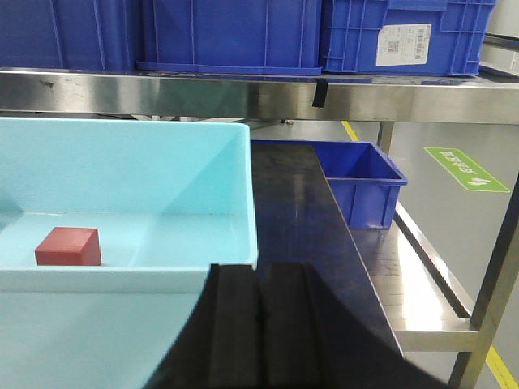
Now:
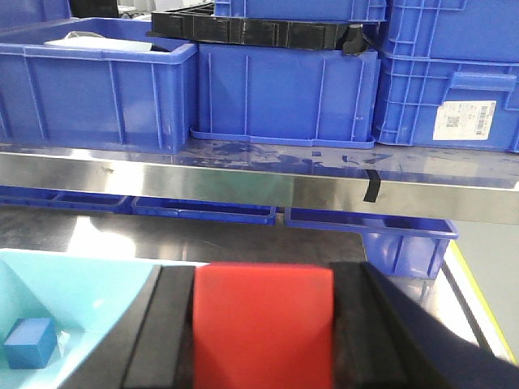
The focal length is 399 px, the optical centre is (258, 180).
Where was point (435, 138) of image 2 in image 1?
[378, 64]
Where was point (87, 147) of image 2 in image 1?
[25, 67]
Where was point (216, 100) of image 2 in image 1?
[162, 28]
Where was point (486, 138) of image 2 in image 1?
[424, 62]
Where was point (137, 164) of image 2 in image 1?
[78, 75]
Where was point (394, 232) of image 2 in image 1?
[349, 182]
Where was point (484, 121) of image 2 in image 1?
[422, 44]
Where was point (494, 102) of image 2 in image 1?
[429, 25]
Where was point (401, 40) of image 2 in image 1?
out of view
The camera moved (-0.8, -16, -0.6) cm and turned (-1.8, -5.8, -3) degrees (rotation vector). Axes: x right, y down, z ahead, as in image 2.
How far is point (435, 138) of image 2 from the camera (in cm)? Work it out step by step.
Same point in image 1: (378, 64)
Lens distortion: small
Without the rotation = (378, 64) rotated by (1.8, 5.8, 3) degrees = (432, 53)
Disparity in y = 53 - 138 = -85 px
Pixels from centre = 53 - 180 = -127 px
Depth = (focal length * move down - pixels from centre * move ahead) / disparity = (399 * (-16) - (-127) * (-0.6)) / (-85) = (-6384 - 76.2) / (-85) = -6460.2 / (-85) = 76.0 cm
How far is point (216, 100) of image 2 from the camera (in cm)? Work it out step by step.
Same point in image 1: (162, 28)
Lens distortion: small
Without the rotation = (162, 28) rotated by (1.8, 5.8, 3) degrees = (211, 13)
Disparity in y = 13 - 100 = -87 px
Pixels from centre = 13 - 180 = -167 px
Depth = (focal length * move down - pixels from centre * move ahead) / disparity = (399 * (-16) - (-167) * (-0.6)) / (-87) = (-6384 - 100.2) / (-87) = -6484.2 / (-87) = 74.5 cm
